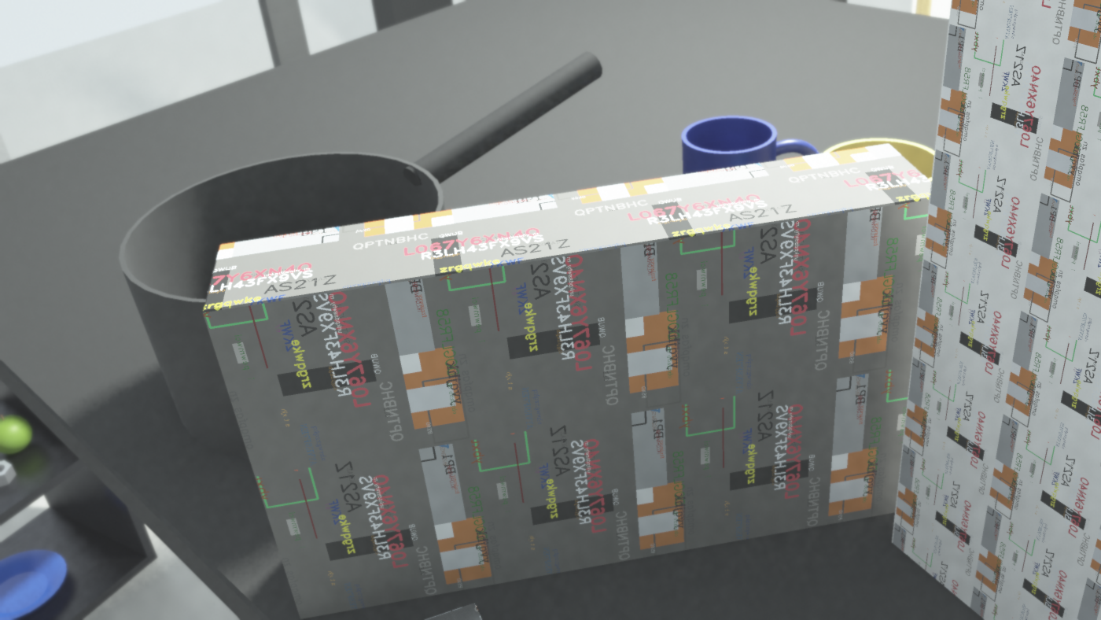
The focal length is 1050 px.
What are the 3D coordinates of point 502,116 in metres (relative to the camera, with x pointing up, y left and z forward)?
(0.136, 0.033, 0.734)

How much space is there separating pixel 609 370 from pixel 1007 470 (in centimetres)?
17.3

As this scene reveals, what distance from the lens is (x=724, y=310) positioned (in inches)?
18.35

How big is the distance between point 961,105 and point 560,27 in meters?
0.967

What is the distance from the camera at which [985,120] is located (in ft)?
1.279

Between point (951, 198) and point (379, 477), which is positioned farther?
point (379, 477)

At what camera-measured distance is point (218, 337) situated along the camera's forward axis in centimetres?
43.5

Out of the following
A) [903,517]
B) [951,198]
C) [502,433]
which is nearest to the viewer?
[951,198]

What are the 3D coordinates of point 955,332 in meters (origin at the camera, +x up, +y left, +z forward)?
(-0.009, -0.170, 0.440)

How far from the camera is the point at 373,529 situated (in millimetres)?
501

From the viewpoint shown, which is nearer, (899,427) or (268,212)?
(899,427)

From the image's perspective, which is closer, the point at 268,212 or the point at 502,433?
the point at 502,433

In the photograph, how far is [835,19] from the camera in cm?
123.9

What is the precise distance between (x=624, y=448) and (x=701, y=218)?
118 mm

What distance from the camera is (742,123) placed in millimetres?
800

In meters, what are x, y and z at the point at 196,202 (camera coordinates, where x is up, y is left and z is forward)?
(0.073, 0.241, 0.714)

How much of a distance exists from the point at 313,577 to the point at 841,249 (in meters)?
0.294

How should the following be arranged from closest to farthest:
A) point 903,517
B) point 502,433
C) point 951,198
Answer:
point 951,198 → point 502,433 → point 903,517

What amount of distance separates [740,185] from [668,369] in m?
0.090

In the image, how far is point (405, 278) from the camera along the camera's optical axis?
0.435 meters

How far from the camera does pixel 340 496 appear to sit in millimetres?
488

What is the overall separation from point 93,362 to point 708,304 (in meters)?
0.490

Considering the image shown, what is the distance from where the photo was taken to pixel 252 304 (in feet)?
1.410
